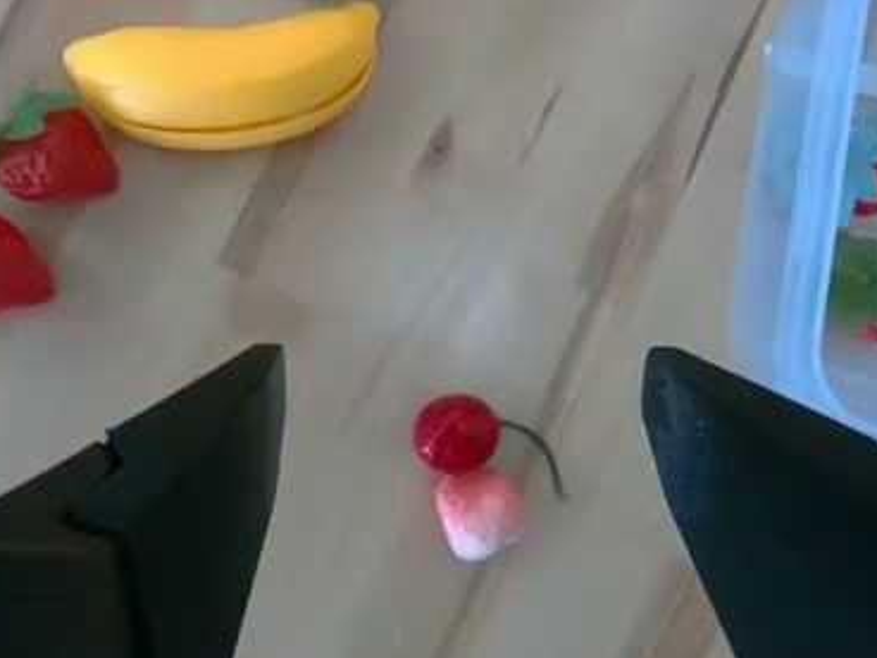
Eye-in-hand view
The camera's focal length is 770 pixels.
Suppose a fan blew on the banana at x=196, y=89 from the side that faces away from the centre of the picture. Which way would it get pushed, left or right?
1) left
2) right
2)
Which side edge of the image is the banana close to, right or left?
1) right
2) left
2)
